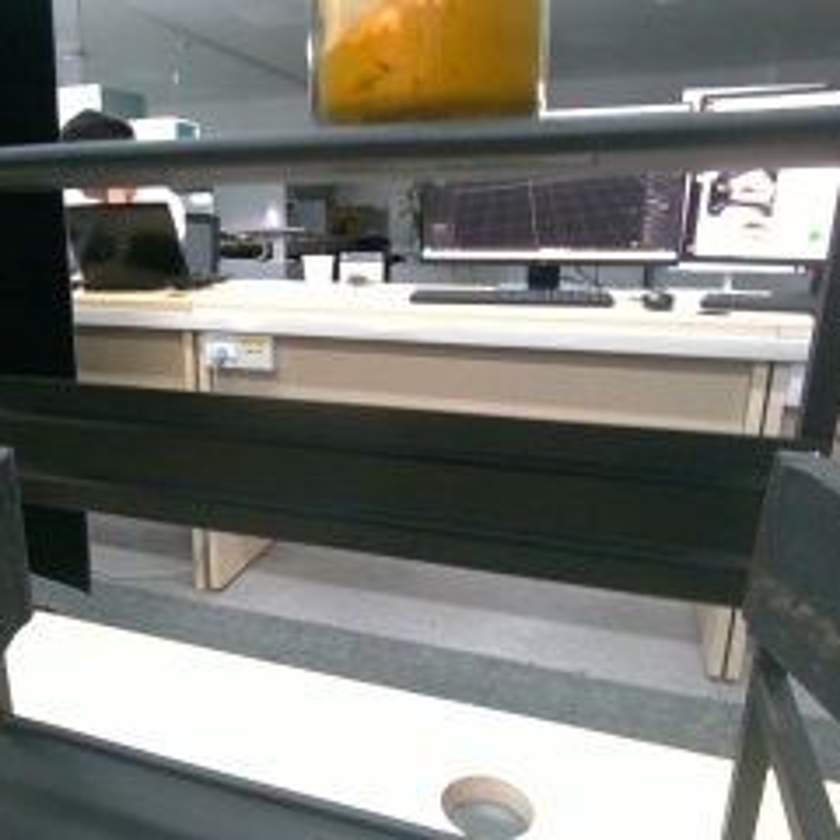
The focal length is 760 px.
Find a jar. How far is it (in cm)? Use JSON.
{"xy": [414, 61], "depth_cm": 16.8}
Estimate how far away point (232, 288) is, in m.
2.008
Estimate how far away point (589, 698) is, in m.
1.519
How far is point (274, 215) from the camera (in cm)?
445.9
